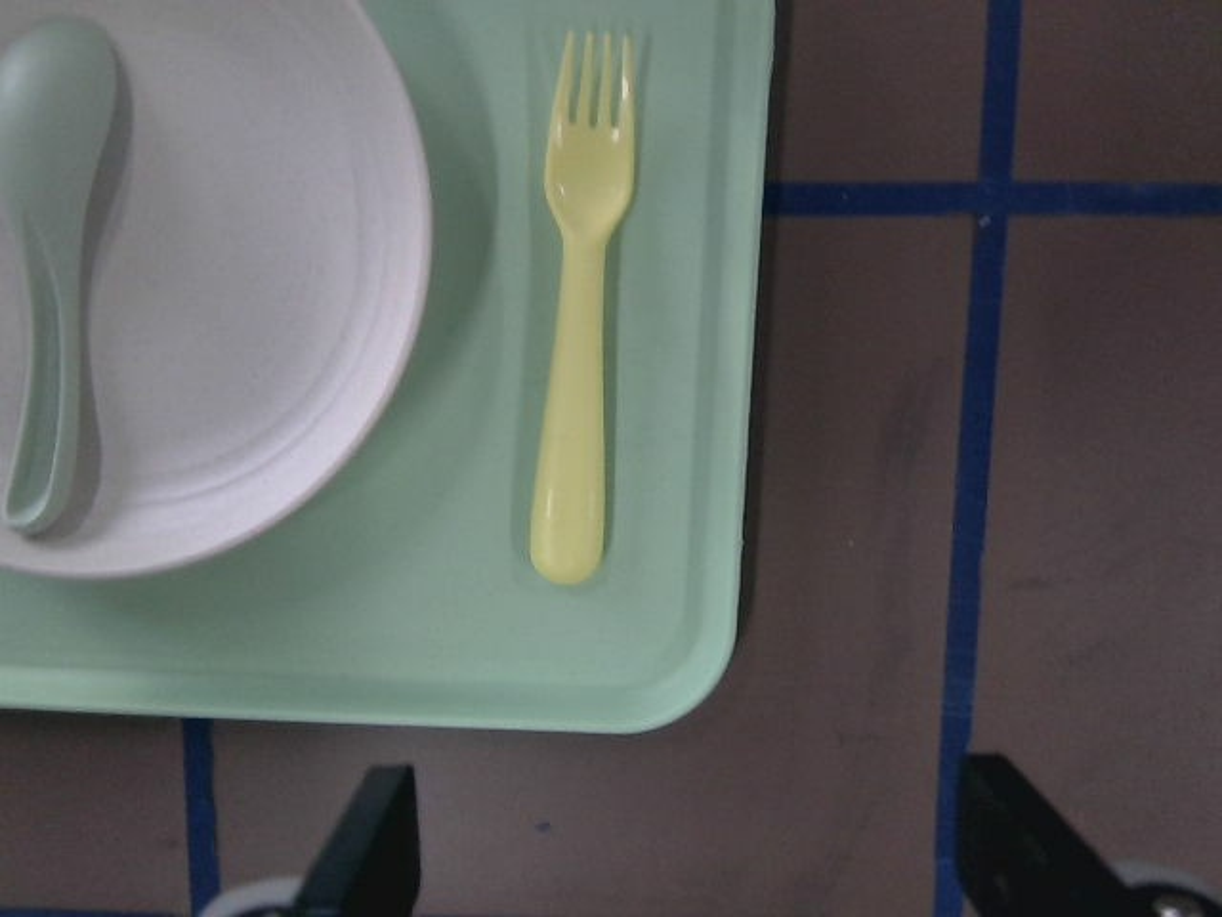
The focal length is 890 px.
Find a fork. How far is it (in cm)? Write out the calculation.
Pixel: (592, 142)
Edges: (555, 581), (598, 67)
Size in the image = √((598 − 555)² + (581 − 67)²) = 516 px
Physical size ≈ 15.0 cm
Depth = focal length × physical size / size in the image = 890 × 15.0 / 516 = 25.9 cm
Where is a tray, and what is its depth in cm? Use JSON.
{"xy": [392, 602], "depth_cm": 27.5}
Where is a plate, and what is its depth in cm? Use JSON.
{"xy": [260, 237], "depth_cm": 25.6}
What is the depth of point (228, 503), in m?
0.265
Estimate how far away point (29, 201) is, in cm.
25.4
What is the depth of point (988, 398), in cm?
26.6
